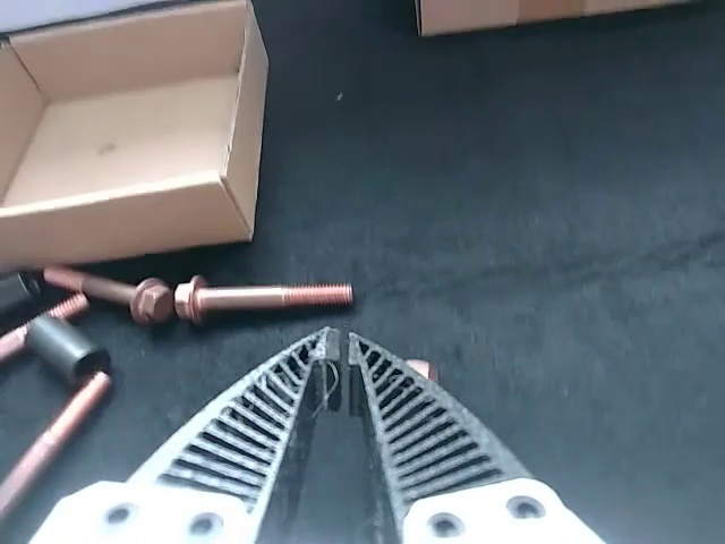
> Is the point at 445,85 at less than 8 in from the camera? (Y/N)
N
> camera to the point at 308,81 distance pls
32.9 cm
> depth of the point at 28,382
22.0 cm
